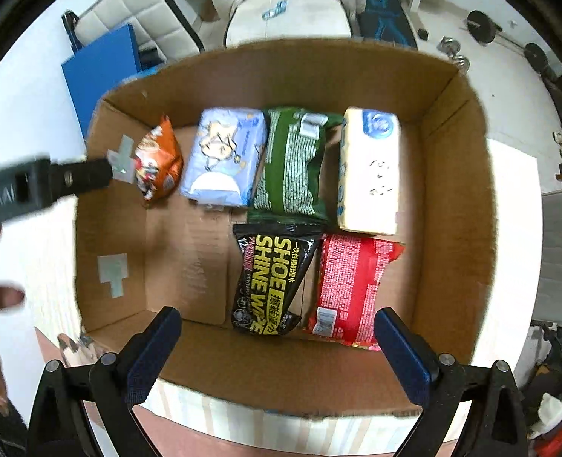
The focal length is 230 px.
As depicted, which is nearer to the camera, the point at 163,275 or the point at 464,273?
the point at 464,273

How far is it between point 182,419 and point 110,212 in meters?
0.33

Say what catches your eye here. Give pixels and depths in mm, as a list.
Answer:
- open cardboard box [455, 197]: 152 mm
- cream tissue pack [369, 170]: 152 mm
- green pack [293, 164]: 183 mm
- orange snack bag [157, 160]: 203 mm
- red pack [350, 287]: 186 mm
- light blue tissue pack [223, 156]: 206 mm

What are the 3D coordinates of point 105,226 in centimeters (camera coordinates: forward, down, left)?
(19.3, -0.4, 18.4)

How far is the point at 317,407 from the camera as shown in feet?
0.39

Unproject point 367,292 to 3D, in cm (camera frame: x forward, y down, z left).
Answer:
(18.1, 5.4, -7.3)

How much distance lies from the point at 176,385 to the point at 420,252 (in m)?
0.25

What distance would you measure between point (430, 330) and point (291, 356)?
0.13m

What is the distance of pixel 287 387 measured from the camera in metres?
0.14

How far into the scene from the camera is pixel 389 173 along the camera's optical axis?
149mm

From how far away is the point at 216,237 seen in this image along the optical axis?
0.24 meters

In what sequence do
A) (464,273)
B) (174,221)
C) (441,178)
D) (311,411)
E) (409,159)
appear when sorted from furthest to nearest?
(174,221) → (409,159) → (441,178) → (464,273) → (311,411)

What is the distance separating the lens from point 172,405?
0.26 metres

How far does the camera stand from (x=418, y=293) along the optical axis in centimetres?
20.2

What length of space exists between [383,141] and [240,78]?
0.13 m

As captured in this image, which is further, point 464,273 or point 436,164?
point 436,164

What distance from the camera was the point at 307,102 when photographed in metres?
0.20

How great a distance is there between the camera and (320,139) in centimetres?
18.2
